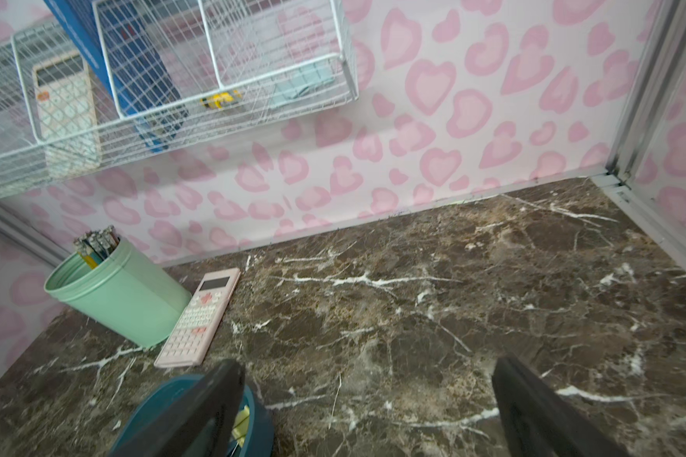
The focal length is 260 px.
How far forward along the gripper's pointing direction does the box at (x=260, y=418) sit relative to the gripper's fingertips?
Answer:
About 9.8 cm
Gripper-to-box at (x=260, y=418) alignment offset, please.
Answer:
11.0 cm left, 20.6 cm down
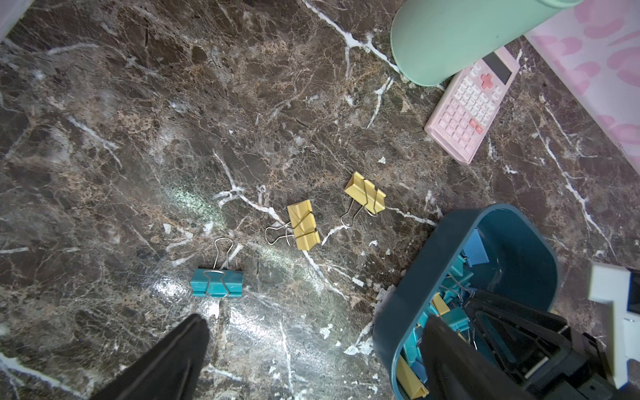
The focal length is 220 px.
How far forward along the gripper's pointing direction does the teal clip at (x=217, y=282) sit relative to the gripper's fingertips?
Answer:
About 10.5 cm
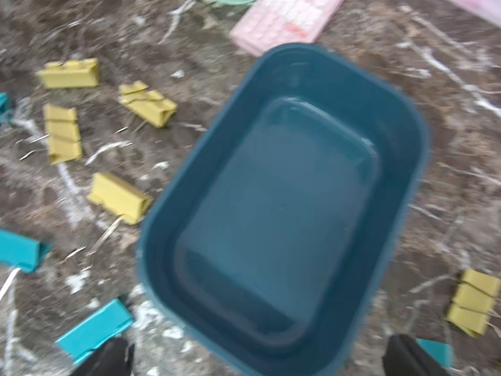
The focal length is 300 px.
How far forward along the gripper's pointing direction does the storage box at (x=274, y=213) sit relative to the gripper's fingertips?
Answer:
About 18.4 cm
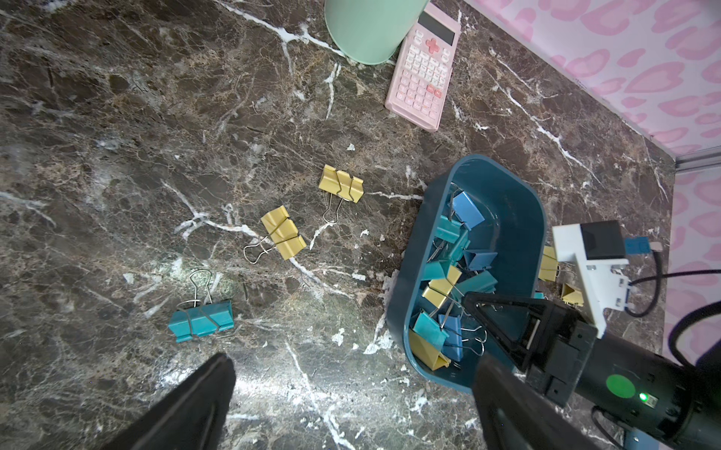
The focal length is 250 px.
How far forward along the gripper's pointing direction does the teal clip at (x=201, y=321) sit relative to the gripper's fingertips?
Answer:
About 11.0 cm
